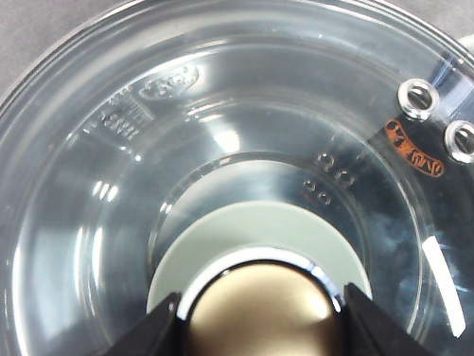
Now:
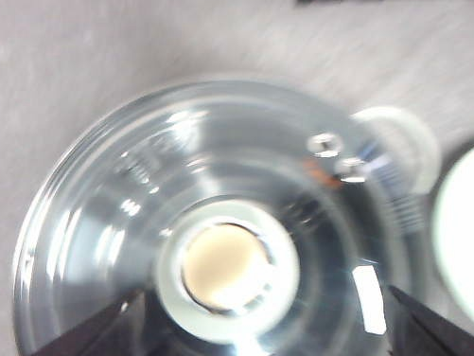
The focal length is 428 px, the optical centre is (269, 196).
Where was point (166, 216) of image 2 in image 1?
[167, 183]
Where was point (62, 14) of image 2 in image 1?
out of view
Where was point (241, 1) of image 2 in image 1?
out of view
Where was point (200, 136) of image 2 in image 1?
[211, 73]
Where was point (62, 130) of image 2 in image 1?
[27, 56]
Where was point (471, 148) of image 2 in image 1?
out of view
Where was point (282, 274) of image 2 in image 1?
hidden
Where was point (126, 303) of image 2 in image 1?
on the gripper
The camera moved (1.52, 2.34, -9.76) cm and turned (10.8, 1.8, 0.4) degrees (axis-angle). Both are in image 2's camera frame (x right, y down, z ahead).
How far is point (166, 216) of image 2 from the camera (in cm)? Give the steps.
In image 1: (167, 183)
Lens distortion: small
Corrected for the turn = (167, 183) rotated by (-10.8, -1.8, -0.4) degrees = (151, 265)
Disparity in y = 265 - 216 = 49 px
Pixels from centre = 265 - 196 = 69 px
Depth = (focal length * move down - pixels from centre * move ahead) / disparity = (428 * 2.34 - 69 * (-9.76)) / 49 = (1001.52 - (-673.44)) / 49 = 1674.96 / 49 = 34.2 cm
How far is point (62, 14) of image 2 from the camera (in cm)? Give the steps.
In image 1: out of view, so can't triangulate
Depth ≈ 43.5 cm
